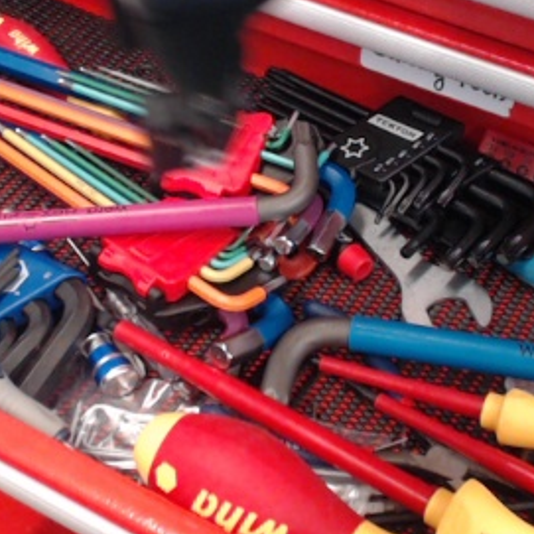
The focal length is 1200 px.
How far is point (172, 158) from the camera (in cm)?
33.1
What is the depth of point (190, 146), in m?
0.328
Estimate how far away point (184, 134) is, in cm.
32.2
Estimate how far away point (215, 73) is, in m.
0.314
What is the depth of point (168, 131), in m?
0.322
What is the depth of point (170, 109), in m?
0.325
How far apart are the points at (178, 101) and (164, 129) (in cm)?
1.1
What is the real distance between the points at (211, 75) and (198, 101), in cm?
0.9
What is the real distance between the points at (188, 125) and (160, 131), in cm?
0.8
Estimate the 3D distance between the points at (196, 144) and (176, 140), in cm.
0.7
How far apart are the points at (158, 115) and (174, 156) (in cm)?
1.3
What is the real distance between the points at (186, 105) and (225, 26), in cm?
2.4
